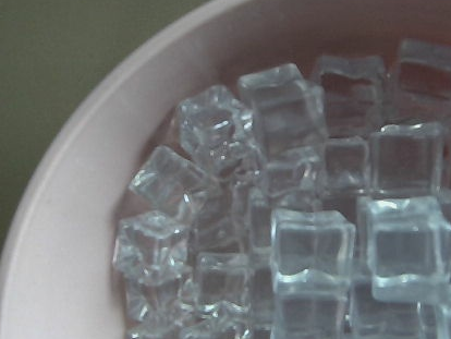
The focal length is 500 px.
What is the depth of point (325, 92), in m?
0.167
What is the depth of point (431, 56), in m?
0.163
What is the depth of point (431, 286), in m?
0.155
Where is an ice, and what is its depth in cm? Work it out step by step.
Pixel: (350, 81)
Opposite edges: (348, 58), (348, 135)
Size in pixels = 135 - 58 = 77 px
Real size ≈ 2.6 cm
Distance from the camera = focal length * real size / size in pixels = 500 * 2.6 / 77 = 16.9 cm
